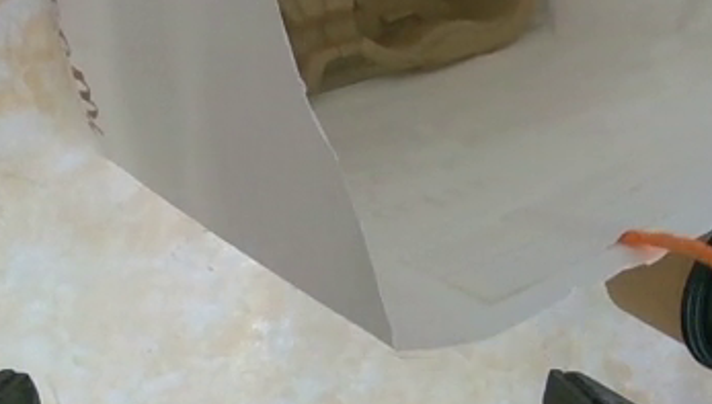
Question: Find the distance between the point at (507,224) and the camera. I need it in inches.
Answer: 8.6 inches

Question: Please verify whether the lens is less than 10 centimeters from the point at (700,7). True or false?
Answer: false

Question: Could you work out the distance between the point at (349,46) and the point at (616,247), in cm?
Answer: 21.7 centimeters

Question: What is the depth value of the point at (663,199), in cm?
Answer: 21.4 centimeters

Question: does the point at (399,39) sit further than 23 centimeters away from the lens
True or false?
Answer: true

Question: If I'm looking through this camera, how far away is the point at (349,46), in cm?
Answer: 39.2 centimeters

